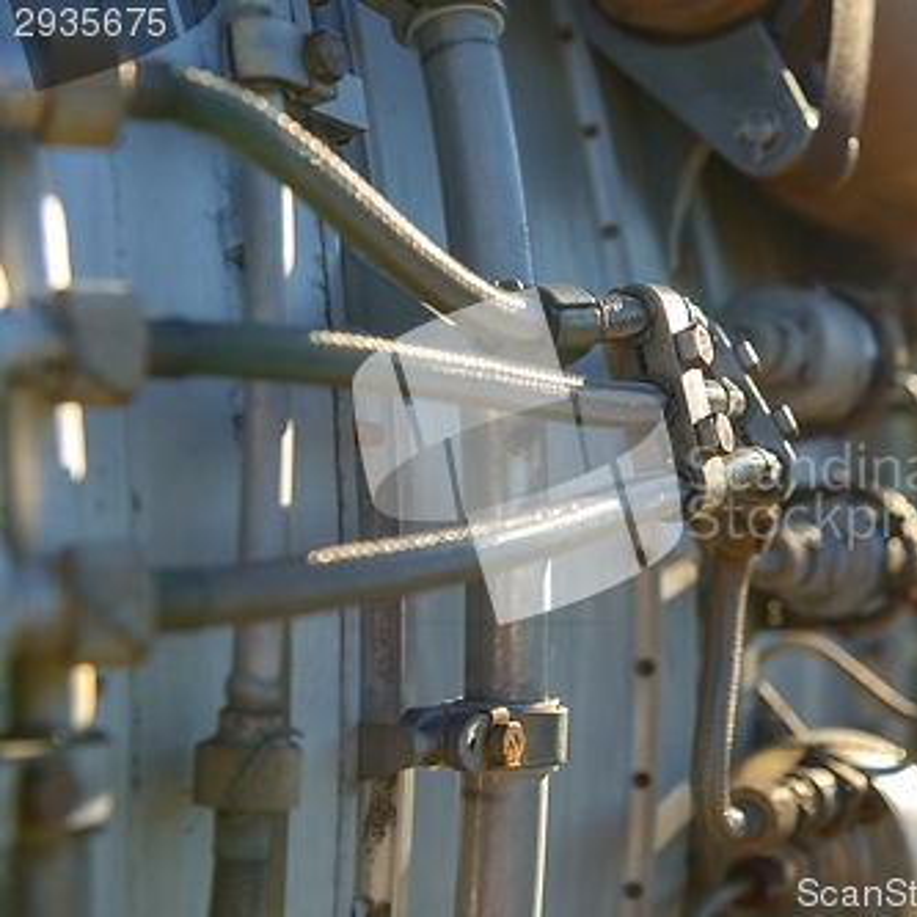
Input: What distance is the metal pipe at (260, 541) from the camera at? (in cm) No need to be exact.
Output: ~69 cm
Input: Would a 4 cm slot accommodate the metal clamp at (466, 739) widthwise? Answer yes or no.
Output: Yes
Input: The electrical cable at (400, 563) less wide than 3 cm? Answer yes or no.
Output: Yes
